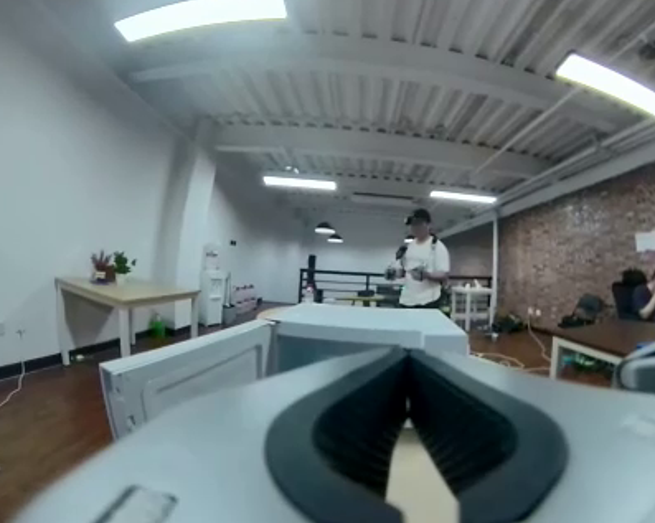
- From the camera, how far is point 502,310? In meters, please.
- 4.417 meters from the camera.
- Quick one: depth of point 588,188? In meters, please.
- I'd say 2.090 meters.
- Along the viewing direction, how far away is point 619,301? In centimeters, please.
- 134.5 centimeters from the camera.
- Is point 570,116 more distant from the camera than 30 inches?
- Yes
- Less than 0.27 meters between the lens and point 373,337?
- No
